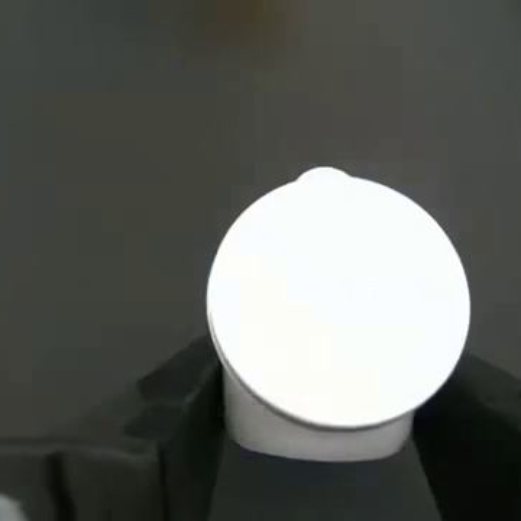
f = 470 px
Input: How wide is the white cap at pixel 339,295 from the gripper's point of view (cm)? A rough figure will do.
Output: ~4 cm
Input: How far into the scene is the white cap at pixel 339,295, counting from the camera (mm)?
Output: ~72 mm
